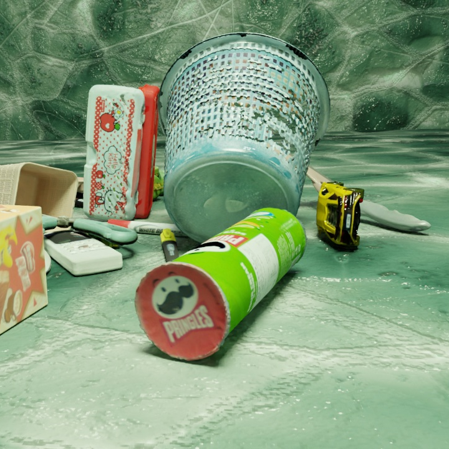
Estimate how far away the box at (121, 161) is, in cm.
86.6
